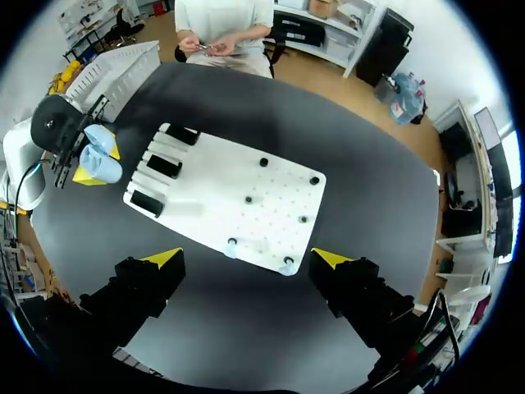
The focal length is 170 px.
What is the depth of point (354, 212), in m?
0.249
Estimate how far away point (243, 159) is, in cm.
25.6
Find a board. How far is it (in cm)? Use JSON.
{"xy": [239, 201], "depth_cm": 24.1}
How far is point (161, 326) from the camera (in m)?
0.193
